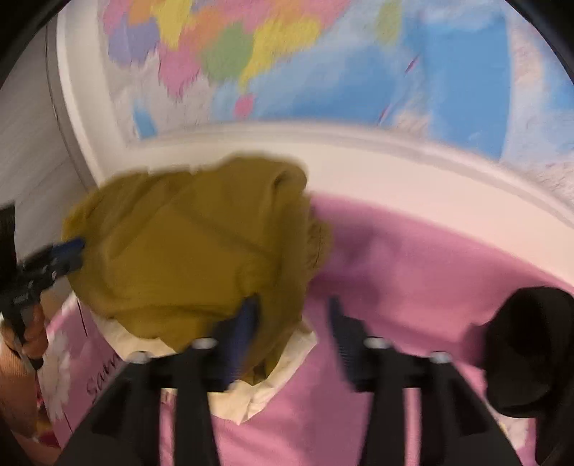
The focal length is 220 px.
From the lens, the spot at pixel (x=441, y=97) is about 4.8 in away.
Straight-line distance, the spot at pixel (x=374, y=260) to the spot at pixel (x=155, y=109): 18.7 in.
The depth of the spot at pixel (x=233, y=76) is 8.2 in.
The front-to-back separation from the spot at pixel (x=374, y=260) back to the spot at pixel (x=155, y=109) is 2.8 in.
